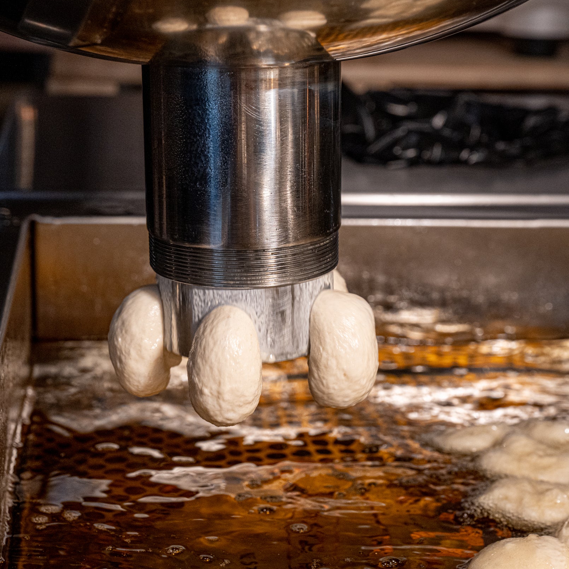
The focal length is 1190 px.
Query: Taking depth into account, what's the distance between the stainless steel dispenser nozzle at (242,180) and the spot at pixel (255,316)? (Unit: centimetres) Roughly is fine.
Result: Best guess: 6 cm.
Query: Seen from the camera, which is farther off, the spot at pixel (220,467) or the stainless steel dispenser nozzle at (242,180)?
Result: I think the spot at pixel (220,467).
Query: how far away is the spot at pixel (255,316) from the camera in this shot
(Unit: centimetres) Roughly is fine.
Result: The camera is 48 cm from the spot at pixel (255,316).
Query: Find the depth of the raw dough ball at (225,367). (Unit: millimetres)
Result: Around 464 mm.
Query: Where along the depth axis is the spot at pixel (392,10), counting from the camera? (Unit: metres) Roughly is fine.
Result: Its depth is about 0.43 m.
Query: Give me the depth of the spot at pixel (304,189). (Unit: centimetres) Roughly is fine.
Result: The depth is 47 cm.
